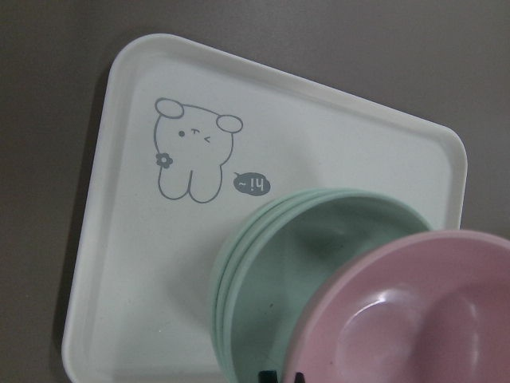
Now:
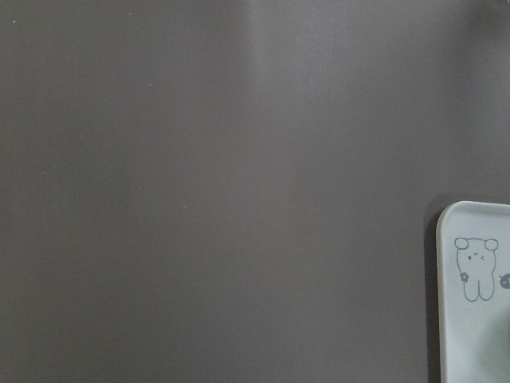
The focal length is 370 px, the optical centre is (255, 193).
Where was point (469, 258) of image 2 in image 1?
[181, 134]
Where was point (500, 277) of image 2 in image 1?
[236, 174]
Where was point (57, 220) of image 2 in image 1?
out of view
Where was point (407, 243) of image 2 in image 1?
[55, 84]
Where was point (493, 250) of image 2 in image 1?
[231, 133]
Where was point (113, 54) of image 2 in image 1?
out of view
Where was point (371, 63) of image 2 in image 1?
out of view
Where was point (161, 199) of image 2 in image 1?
out of view
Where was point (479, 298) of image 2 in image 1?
[187, 197]
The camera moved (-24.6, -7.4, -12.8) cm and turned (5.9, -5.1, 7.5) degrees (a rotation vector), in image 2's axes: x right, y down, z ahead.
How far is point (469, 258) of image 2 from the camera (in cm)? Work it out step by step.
In image 1: (181, 134)
Lens distortion: small
Without the rotation = (181, 134) rotated by (-5.9, 5.1, -7.5) degrees = (211, 181)
Shift in x = 211 - 469 = -258 px
Pixels from centre = 211 - 255 = -44 px
Depth = (focal length * move right - pixels from centre * move ahead) / shift = (370 * (-24.6) - (-44) * (-12.8)) / (-258) = (-9102 - 563.2) / (-258) = -9665.2 / (-258) = 37.5 cm
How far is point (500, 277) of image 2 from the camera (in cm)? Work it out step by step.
In image 1: (236, 174)
Lens distortion: small
Without the rotation = (236, 174) rotated by (-5.9, 5.1, -7.5) degrees = (269, 213)
Shift in x = 269 - 500 = -231 px
Pixels from centre = 269 - 255 = 14 px
Depth = (focal length * move right - pixels from centre * move ahead) / shift = (370 * (-24.6) - 14 * (-12.8)) / (-231) = (-9102 - (-179.2)) / (-231) = -8922.8 / (-231) = 38.6 cm
